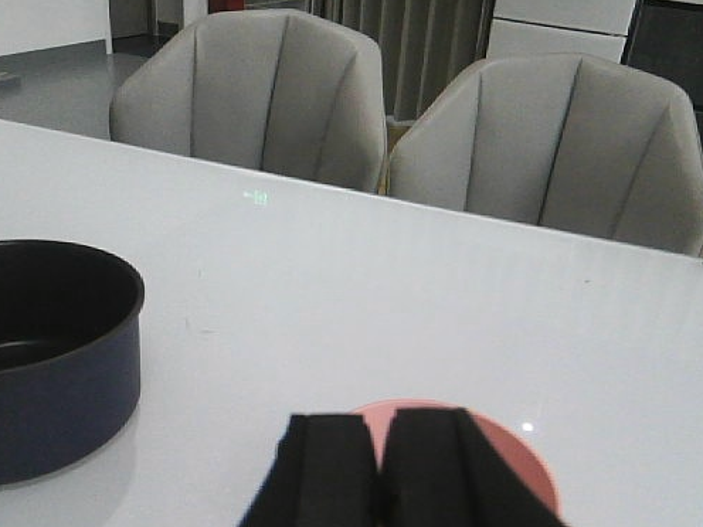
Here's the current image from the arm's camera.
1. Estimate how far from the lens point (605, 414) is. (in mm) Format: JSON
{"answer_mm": 530}
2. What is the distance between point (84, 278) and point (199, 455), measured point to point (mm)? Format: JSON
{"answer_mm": 162}
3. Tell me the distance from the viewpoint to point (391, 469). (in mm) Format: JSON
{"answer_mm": 102}
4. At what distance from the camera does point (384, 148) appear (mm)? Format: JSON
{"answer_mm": 1080}
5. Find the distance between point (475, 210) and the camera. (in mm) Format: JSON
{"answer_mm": 1127}
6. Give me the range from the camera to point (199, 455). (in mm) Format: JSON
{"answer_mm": 453}
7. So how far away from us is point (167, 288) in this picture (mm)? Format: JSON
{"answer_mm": 651}
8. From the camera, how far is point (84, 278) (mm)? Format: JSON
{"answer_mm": 516}
